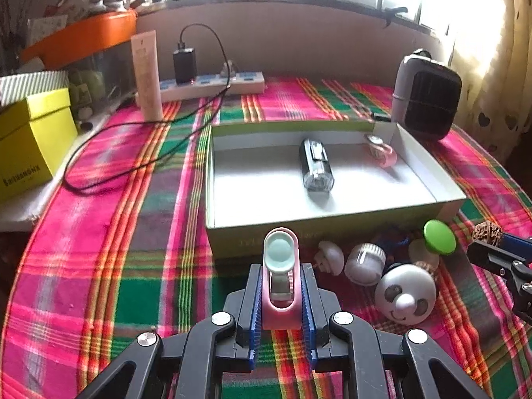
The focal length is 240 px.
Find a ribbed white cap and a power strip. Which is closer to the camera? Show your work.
Ribbed white cap: pixel (364, 263), depth: about 15.2 cm
Power strip: pixel (217, 85), depth: about 39.3 cm
Compare the depths: 15.2 < 39.3
Closer: ribbed white cap
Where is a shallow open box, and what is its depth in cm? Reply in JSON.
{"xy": [217, 178], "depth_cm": 23.5}
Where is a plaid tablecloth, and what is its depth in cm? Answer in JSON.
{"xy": [122, 257], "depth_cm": 16.7}
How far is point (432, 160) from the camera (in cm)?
23.3
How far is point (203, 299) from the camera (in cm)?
15.2
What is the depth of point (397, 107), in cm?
32.1
